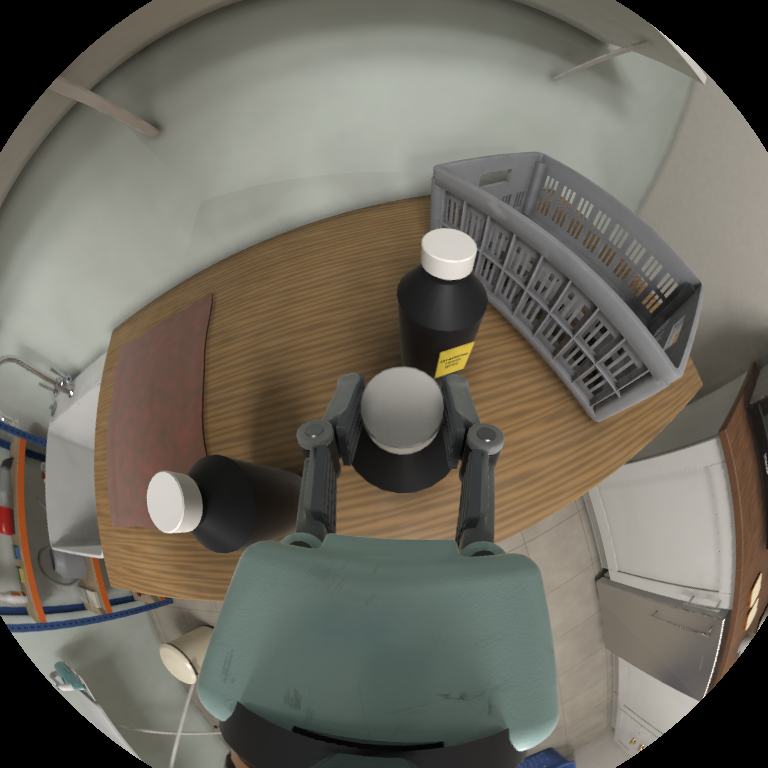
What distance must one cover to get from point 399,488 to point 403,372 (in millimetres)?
78

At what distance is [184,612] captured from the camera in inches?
34.53

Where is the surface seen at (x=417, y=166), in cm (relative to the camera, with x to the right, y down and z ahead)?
(7.3, -47.2, 45.1)

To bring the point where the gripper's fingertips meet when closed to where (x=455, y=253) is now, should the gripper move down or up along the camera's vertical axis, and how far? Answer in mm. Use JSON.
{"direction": "up", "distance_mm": 105}

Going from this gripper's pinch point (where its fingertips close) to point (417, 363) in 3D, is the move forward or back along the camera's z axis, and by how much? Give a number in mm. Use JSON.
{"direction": "forward", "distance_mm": 153}

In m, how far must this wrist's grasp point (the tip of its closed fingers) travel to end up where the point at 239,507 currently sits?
0.141

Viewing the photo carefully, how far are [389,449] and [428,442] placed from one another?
0.020 m

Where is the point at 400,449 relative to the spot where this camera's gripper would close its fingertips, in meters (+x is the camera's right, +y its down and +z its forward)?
(-0.002, 0.018, -0.012)

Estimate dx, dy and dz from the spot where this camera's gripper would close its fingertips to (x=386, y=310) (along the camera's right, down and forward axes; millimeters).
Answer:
(-5, -124, 263)

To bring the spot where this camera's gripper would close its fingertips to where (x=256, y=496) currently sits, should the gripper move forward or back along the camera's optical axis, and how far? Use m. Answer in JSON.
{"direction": "forward", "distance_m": 0.043}

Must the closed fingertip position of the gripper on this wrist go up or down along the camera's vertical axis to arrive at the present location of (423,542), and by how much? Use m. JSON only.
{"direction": "down", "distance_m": 0.025}

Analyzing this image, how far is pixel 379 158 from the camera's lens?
1.365ft

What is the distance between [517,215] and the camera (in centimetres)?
23.3

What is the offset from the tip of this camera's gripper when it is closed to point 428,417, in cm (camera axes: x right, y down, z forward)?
(1.2, 0.3, -1.0)

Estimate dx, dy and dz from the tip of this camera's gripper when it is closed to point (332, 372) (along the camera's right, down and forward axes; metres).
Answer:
(-0.080, -0.028, 0.231)

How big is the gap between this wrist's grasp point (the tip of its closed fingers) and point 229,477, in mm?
143

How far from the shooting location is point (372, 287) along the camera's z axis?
1.374 feet

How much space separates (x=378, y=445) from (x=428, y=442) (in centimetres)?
2.6

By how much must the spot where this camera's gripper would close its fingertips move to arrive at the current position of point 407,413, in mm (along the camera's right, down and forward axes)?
(2, 2, -9)

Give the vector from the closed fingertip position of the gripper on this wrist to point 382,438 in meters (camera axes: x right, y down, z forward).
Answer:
(-0.010, 0.013, -0.013)
